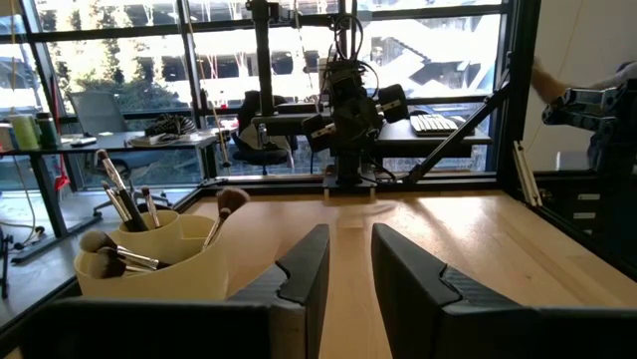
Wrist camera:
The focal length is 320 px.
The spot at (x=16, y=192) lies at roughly 3.23 metres from the camera.
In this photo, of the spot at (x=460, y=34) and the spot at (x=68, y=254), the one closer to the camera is the spot at (x=68, y=254).
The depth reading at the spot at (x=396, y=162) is 1.00 metres.
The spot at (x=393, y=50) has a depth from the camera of 2.94 metres.
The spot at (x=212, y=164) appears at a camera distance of 2.21 metres.
